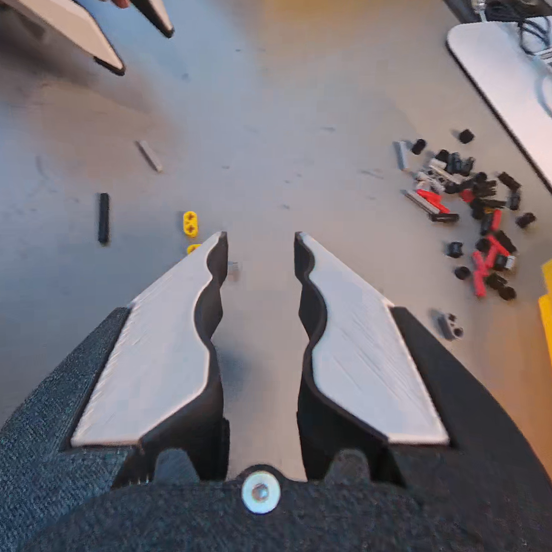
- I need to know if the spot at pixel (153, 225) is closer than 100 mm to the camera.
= no
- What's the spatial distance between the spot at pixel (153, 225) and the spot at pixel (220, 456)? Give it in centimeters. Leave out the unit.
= 13
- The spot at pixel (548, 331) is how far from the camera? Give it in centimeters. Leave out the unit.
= 20
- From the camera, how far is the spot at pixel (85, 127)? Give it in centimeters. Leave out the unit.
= 21
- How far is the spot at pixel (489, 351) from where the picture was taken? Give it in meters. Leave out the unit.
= 0.20
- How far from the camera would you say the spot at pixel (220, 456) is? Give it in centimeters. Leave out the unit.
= 16
